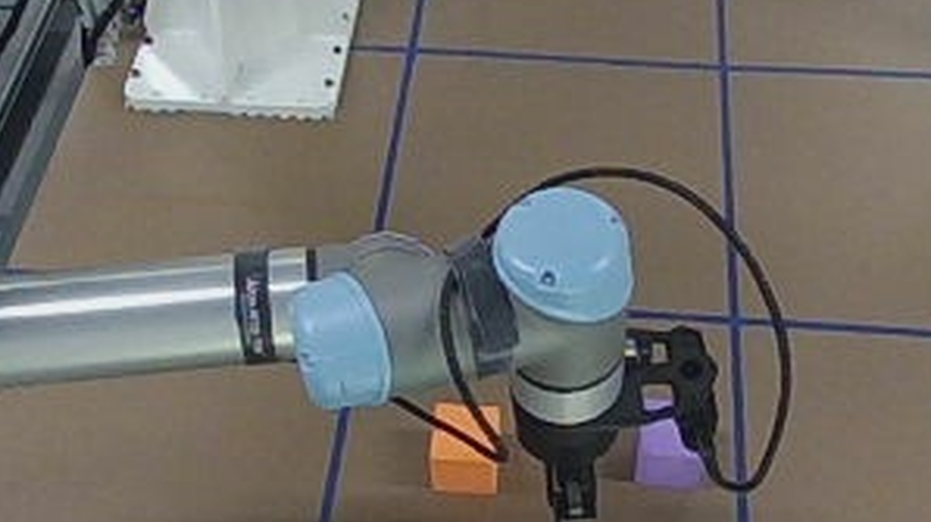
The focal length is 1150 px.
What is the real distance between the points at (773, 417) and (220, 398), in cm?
55.9
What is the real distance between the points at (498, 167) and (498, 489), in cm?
42.5
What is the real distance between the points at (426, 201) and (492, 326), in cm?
71.1
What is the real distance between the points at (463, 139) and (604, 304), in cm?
79.1
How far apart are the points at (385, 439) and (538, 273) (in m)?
0.564
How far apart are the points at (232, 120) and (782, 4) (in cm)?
73.1
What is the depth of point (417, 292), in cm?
63.7
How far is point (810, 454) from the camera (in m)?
1.139
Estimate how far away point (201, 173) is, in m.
1.351
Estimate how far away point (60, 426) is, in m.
1.152
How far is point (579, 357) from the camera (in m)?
0.671
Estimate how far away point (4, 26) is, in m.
2.560
